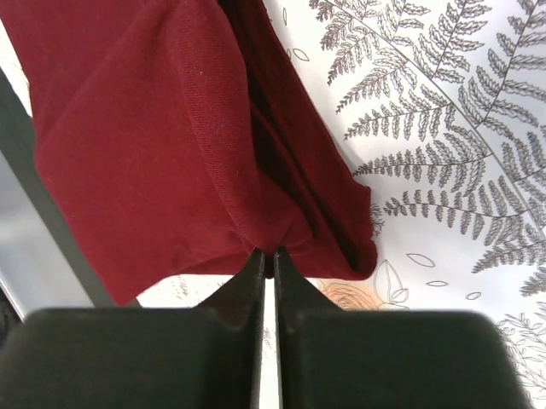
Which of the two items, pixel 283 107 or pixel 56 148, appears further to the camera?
pixel 56 148

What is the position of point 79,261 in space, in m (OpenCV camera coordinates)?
(-0.229, 0.063, 0.393)

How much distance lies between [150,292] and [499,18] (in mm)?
318

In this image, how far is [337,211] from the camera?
0.158 m

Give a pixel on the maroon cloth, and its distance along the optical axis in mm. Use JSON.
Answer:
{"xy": [154, 128], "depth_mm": 180}

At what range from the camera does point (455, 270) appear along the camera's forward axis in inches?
5.83

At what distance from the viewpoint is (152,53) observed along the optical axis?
0.158 metres

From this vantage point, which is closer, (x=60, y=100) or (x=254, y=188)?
(x=254, y=188)

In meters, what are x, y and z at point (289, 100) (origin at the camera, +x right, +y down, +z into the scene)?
(0.008, -0.051, 0.158)

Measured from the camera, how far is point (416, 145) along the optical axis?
0.452 ft

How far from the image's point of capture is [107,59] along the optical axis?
0.564 feet

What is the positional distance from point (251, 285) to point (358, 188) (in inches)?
3.20

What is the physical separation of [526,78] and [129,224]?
21.7cm

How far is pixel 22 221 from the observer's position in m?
0.461

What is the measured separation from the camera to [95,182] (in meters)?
0.213

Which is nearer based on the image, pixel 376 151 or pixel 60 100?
pixel 376 151

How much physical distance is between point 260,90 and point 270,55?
0.016 metres

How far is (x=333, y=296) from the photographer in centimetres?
19.4
